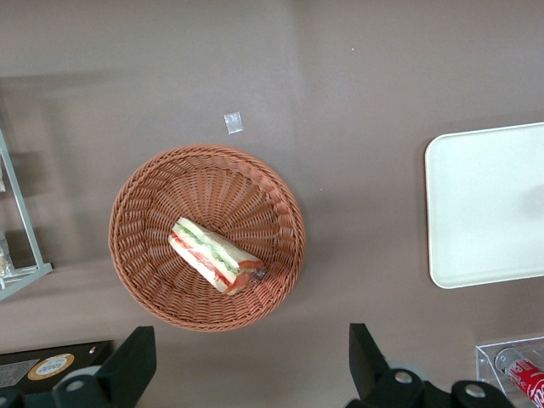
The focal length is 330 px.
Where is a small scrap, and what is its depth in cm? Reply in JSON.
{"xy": [234, 123], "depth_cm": 52.3}
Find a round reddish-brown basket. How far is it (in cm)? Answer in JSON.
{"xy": [137, 281], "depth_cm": 51.7}
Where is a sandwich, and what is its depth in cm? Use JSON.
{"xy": [217, 256], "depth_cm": 45.6}
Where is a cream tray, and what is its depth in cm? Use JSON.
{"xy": [484, 205], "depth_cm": 55.5}
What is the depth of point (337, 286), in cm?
57.7
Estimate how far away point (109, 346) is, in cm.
57.2
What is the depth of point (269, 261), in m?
0.55
